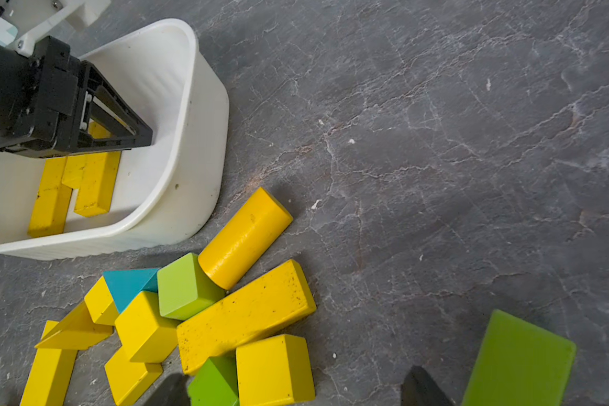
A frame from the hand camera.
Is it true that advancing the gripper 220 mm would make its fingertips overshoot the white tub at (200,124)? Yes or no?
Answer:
Yes
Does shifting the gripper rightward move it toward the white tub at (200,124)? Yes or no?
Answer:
No
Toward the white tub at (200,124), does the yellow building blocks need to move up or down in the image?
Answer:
Up
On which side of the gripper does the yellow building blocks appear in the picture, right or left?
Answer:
Left
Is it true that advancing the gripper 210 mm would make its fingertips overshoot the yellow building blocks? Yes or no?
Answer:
Yes
